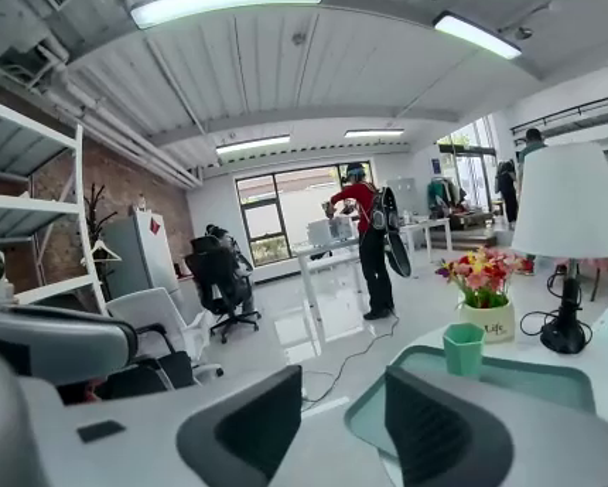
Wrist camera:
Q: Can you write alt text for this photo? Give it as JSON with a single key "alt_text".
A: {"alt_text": "Wide-angle view of a bright workspace with gripper jaws in the foreground, a green cup on a tray, a flower pot and a lamp on a white table, and a person in a red top standing at a desk further back."}
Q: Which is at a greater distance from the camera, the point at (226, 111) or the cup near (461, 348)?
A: the point at (226, 111)
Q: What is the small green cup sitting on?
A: A green tray
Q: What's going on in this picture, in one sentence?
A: Seen past a gripper's dark jaws, a bright room holds a white table with a tray, flowers and a lamp, while a person in a red top and dark trousers stands at a desk near the window.
